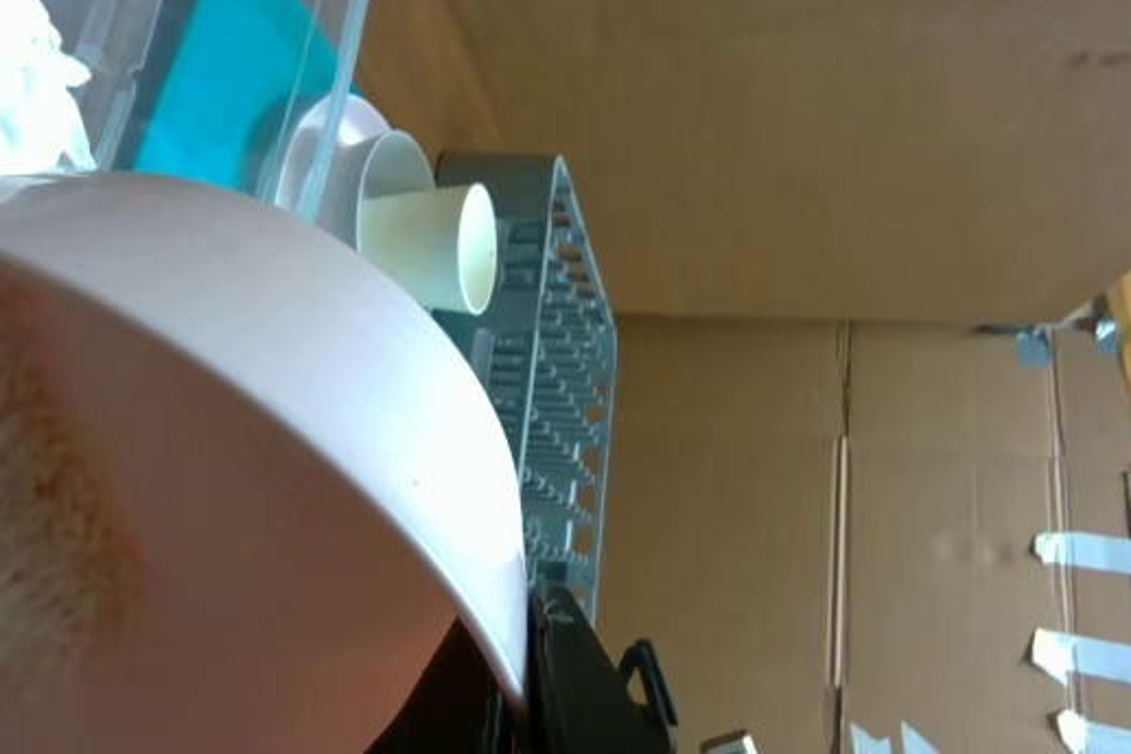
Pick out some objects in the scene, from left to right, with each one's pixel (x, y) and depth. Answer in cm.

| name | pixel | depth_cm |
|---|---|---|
| white paper cup | [440, 245] | 38.9 |
| gray plastic basket | [572, 492] | 91.7 |

